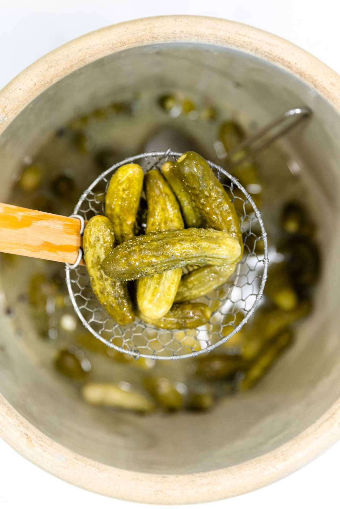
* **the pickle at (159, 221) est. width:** 2.4 cm.
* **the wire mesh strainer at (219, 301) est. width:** 16.0 cm.
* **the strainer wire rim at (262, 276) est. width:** 14.1 cm.
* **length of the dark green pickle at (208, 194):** 7.4 cm.
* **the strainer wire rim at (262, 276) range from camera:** 35.2 cm.
